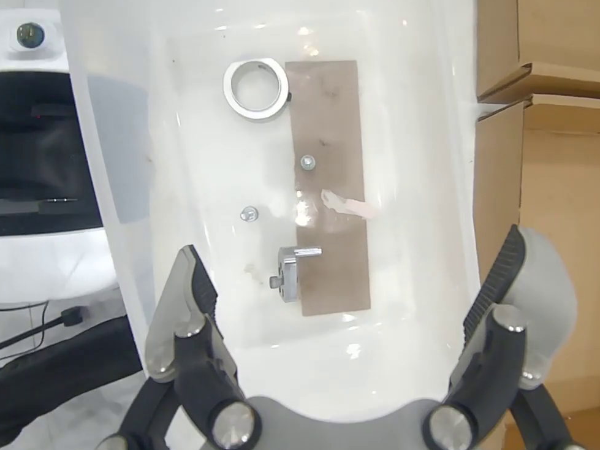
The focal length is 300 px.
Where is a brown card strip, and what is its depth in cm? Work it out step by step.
Position in the image: (330, 116)
Edge pixels: (320, 61), (337, 313)
Size in pixels = sqrt((337 - 320)^2 + (313 - 61)^2) = 253 px
Actual size ≈ 21.6 cm
Distance = focal length * actual size / size in pixels = 300 * 21.6 / 253 = 25.6 cm
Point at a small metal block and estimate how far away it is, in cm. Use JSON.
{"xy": [288, 282], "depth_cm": 25.2}
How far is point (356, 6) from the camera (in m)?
0.239
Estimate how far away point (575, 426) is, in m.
0.297
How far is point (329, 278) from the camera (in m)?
0.263
